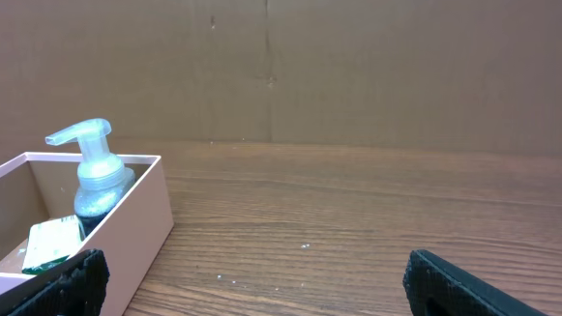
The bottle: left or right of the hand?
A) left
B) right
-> A
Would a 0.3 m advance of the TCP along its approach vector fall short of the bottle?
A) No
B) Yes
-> A
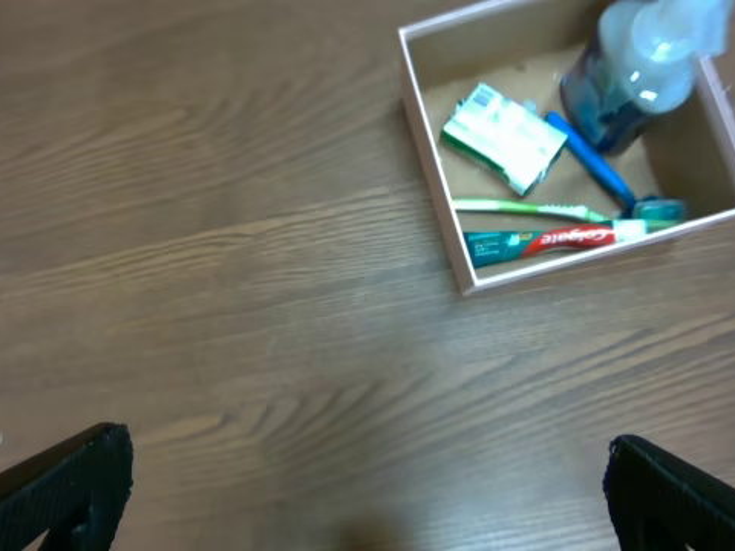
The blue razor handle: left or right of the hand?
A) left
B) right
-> B
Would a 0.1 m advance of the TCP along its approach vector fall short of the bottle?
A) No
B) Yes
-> B
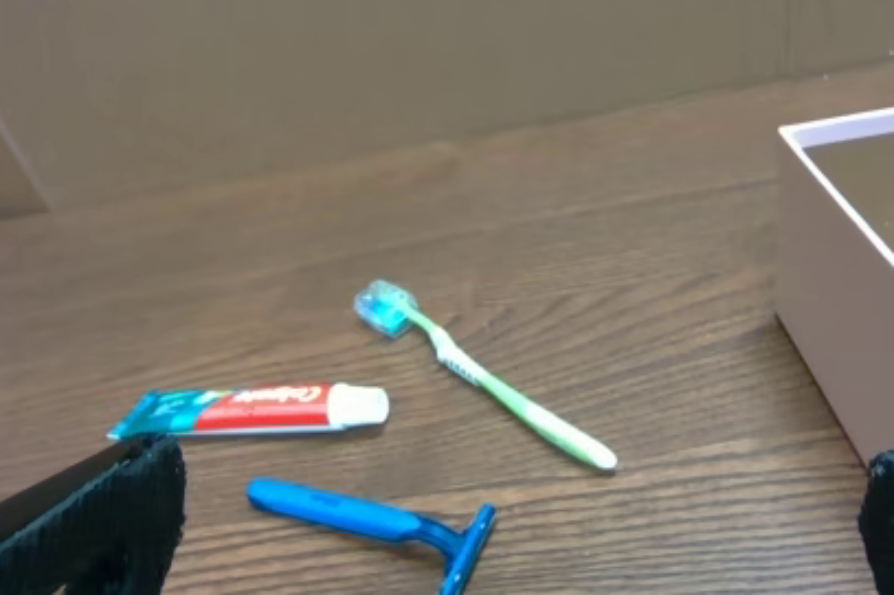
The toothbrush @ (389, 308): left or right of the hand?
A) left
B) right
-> A
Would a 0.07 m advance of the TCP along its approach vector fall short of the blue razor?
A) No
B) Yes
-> B
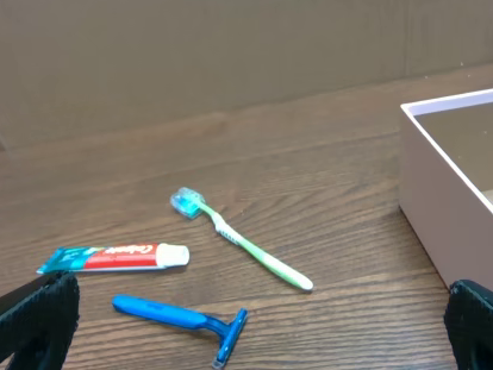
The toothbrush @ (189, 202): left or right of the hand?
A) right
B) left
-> B
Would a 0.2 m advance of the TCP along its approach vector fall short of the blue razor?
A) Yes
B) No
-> B
